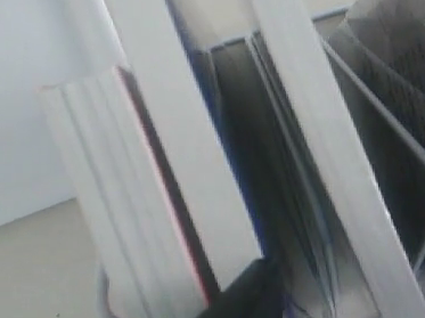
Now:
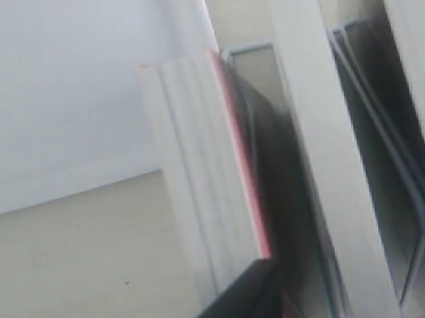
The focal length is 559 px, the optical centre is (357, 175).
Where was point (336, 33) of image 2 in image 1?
[252, 40]
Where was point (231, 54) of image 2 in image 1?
hidden
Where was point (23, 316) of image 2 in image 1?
out of view
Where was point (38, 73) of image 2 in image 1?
out of view
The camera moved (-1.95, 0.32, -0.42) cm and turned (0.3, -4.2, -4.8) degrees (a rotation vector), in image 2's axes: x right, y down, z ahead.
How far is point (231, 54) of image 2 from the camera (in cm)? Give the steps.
Match in image 1: hidden, so can't triangulate
Depth ~ 33.1 cm
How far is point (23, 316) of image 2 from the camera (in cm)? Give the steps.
Match in image 1: out of view, so can't triangulate
Depth ~ 32.4 cm
